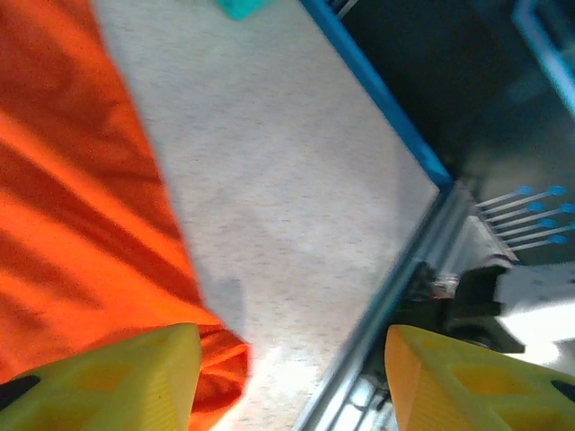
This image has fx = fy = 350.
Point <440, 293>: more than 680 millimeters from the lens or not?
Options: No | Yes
No
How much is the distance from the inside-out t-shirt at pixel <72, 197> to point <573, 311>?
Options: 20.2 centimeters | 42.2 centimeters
42.2 centimeters
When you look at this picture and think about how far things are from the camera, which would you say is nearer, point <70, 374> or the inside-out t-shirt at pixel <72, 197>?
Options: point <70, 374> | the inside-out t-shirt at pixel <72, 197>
point <70, 374>
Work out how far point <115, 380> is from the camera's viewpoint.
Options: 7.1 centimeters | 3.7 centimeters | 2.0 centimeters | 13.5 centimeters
7.1 centimeters
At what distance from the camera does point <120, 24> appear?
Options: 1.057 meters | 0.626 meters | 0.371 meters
0.371 meters
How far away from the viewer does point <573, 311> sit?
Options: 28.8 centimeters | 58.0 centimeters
28.8 centimeters
